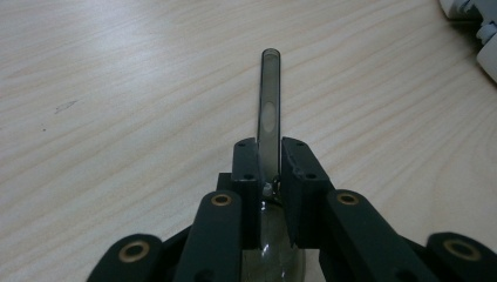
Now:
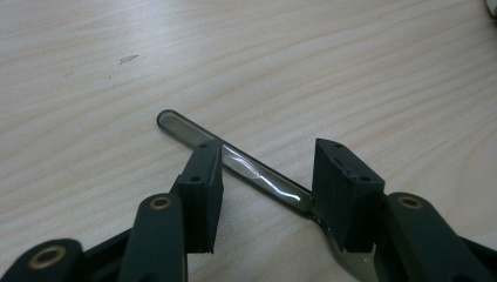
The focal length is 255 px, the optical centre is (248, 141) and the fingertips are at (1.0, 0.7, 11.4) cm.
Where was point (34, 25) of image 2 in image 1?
out of view
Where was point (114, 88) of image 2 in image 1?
[49, 142]
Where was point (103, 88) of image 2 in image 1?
[36, 144]
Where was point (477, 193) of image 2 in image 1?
[452, 215]
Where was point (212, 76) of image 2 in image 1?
[159, 117]
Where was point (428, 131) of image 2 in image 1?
[395, 151]
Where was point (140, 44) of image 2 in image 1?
[78, 87]
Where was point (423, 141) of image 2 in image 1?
[391, 163]
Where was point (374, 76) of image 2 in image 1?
[334, 96]
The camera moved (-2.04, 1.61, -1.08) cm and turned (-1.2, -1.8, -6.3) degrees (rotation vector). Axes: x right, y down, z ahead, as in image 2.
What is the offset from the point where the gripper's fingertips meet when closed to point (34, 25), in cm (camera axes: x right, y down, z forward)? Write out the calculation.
Same point in image 1: out of view, so can't triangulate
Estimated depth ≈ 15.6 cm
Right of the camera = (x − centre x) × depth / focal length = (34 − 248) × 15.6 / 255 = -13.1 cm
Down from the camera = (y − centre y) × depth / focal length = (25 − 141) × 15.6 / 255 = -7.1 cm
Offset = (right, down, depth) − fingertips = (-13.1, -7.1, 15.6) − (1.0, 0.7, 11.4) = (-14.1, -7.8, 4.2) cm
Between the fingers? no
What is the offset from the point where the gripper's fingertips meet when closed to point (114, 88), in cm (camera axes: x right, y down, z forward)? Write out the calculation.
Same point in image 1: (49, 142)
Lens distortion: small
With the camera's turn undone = (49, 142) rotated by (1.2, 1.8, 6.3) degrees = (63, 116)
Disparity in x = 63 − 114 = -51 px
Pixels from centre = 63 − 248 = -185 px
Depth = (focal length × move right − pixels from centre × move ahead) / disparity = (255 × (-2.04) − (-185) × (-1.08)) / (-51) = (-520.2 − 199.8) / (-51) = -720 / (-51) = 14.1 cm
Right of the camera = (x − centre x) × depth / focal length = (114 − 248) × 14.1 / 255 = -7.4 cm
Down from the camera = (y − centre y) × depth / focal length = (88 − 141) × 14.1 / 255 = -2.9 cm
Offset = (right, down, depth) − fingertips = (-7.4, -2.9, 14.1) − (1.0, 0.7, 11.4) = (-8.4, -3.6, 2.7) cm
Between the fingers? no
